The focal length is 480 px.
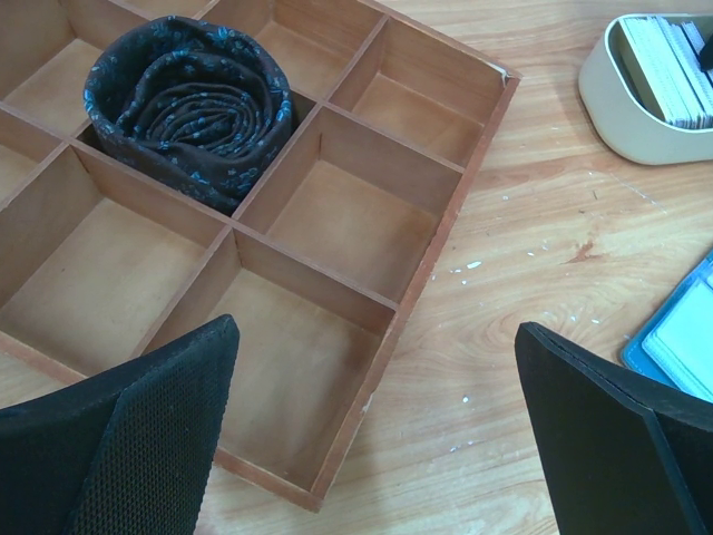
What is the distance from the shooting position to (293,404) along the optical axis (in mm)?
234

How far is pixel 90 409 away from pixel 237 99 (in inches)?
8.13

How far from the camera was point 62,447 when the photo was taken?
70mm

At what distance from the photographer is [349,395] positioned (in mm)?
238

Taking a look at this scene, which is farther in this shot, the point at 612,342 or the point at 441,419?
the point at 612,342

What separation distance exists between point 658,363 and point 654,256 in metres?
0.076

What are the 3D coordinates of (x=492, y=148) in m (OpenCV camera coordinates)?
(0.091, -0.079, 0.317)

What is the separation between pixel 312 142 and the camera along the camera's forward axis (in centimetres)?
26.3

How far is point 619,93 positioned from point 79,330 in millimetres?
336

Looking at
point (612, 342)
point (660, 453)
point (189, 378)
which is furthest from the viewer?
point (612, 342)

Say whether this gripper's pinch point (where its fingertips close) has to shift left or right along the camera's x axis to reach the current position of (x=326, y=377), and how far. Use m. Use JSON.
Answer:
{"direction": "left", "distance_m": 0.021}

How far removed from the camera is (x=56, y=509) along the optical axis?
0.069 m

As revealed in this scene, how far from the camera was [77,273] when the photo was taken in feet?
0.802

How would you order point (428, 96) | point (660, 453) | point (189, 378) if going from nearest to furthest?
point (660, 453) < point (189, 378) < point (428, 96)

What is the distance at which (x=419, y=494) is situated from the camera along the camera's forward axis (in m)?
0.229

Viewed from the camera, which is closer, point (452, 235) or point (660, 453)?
point (660, 453)

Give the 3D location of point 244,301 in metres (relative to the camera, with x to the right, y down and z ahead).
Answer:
(-0.057, 0.018, 0.251)

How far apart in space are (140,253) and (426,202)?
156 mm

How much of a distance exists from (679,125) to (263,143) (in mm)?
253

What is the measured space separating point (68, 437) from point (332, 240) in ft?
0.673

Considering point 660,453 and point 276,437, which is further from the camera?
point 276,437

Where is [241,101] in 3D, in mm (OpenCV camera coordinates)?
(-60, -86, 254)

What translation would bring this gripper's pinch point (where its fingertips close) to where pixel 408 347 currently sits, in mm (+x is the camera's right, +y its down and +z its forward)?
(21, 23, 108)

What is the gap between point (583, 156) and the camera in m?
0.323

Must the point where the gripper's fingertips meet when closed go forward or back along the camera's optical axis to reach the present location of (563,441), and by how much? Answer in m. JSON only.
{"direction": "back", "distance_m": 0.041}

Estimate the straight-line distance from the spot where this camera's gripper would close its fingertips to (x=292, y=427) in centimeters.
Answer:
10.5

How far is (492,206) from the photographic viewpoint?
0.299m
